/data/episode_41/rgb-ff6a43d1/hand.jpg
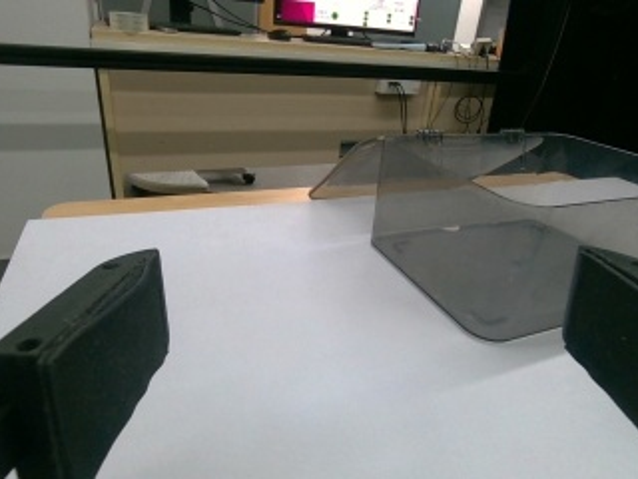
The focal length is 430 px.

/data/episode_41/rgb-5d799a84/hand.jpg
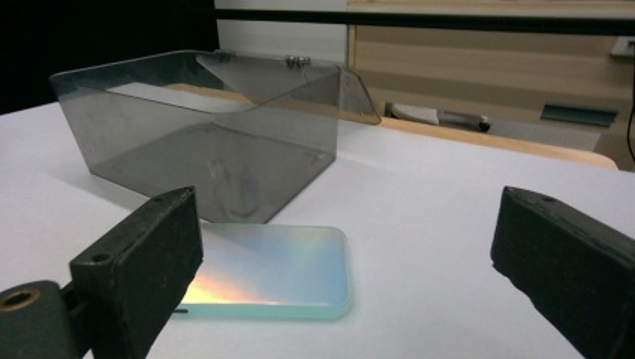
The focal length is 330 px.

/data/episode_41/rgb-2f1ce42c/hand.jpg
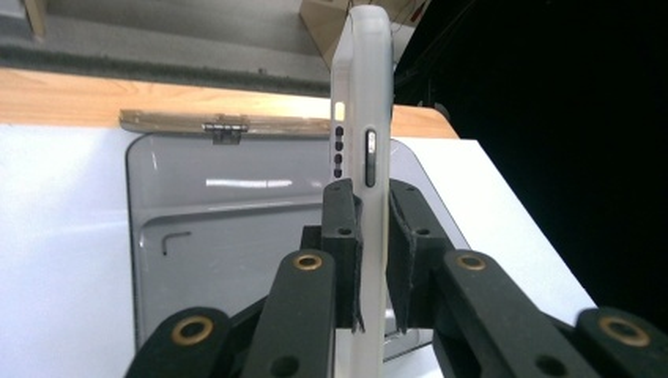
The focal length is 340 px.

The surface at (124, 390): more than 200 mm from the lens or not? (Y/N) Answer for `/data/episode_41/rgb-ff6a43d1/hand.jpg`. N
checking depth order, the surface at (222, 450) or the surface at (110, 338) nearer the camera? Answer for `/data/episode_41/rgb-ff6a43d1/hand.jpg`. The surface at (110, 338)
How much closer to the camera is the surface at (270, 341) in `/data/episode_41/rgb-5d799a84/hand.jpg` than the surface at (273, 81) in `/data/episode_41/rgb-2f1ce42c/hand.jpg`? 1365 mm
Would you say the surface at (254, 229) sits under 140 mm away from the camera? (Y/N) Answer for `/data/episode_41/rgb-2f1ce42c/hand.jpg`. N
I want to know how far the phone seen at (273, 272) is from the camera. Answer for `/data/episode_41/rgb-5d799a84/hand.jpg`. 217 mm
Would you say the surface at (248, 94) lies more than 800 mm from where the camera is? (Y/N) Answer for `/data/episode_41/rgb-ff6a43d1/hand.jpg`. Y
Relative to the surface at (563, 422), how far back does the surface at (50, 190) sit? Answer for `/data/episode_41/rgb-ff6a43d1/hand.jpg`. 1053 mm
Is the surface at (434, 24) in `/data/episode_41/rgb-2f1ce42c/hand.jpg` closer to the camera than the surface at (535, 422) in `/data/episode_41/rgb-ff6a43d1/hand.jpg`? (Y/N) N
